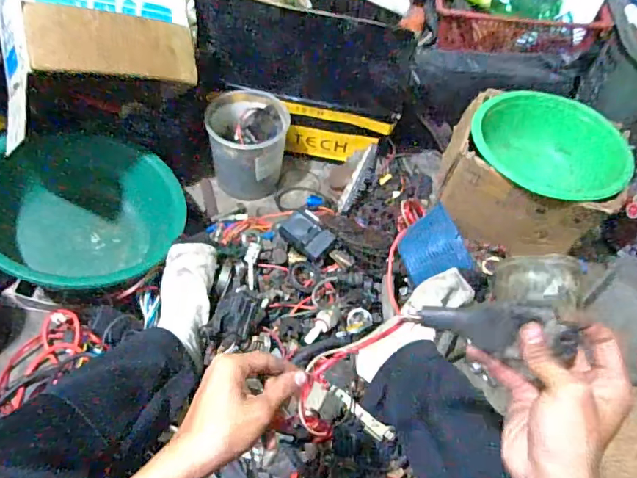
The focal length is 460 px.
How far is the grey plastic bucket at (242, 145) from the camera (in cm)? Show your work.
Opposite edges: (246, 89), (246, 202)
Physical span ≈ 24.0 cm
Apparent span = 202 - 89 = 113 px
Depth = focal length × physical span / apparent span = 460 × 24.0 / 113 = 97.7 cm
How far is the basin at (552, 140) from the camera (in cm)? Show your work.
Opposite edges: (471, 124), (634, 170)
Physical span ≈ 31.3 cm
Apparent span = √((634 - 471)² + (170 - 124)²) = 169 px
Depth = focal length × physical span / apparent span = 460 × 31.3 / 169 = 85.2 cm
